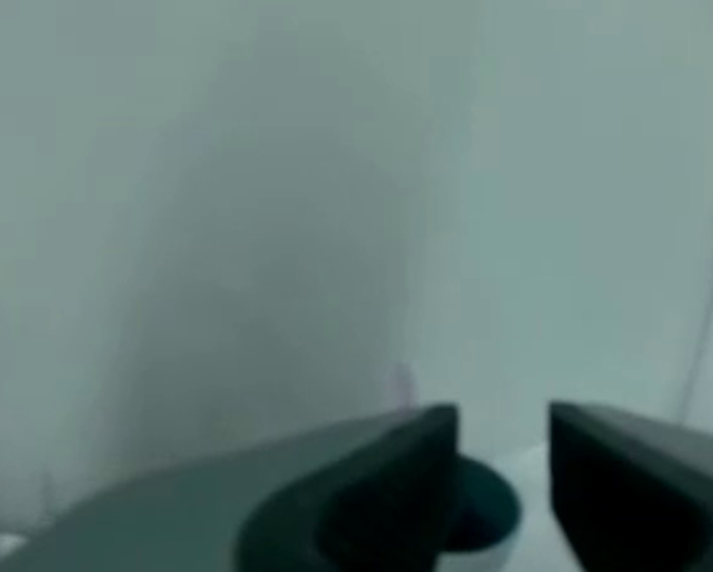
The camera is separated from the spot at pixel <699, 241> by 23.5 inches.
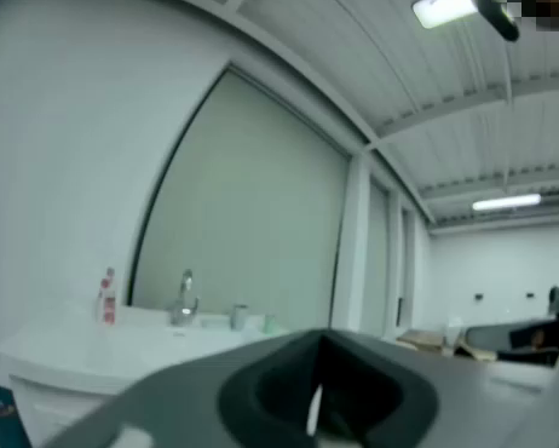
The camera is separated from the spot at pixel <414, 108> by 56.5 inches.
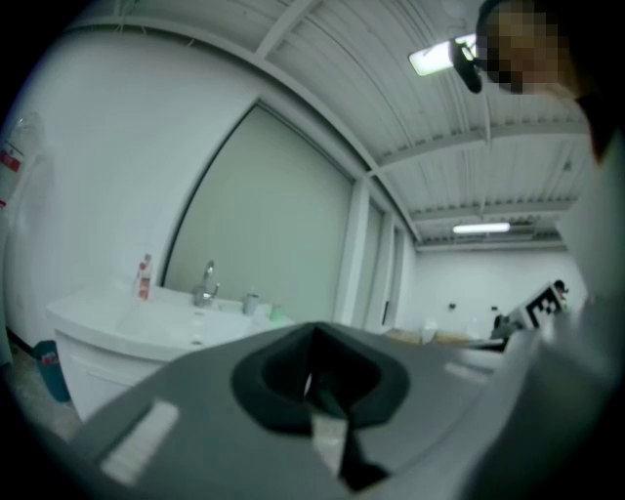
The camera is separated from the spot at pixel <349, 228> by 70.0 inches.
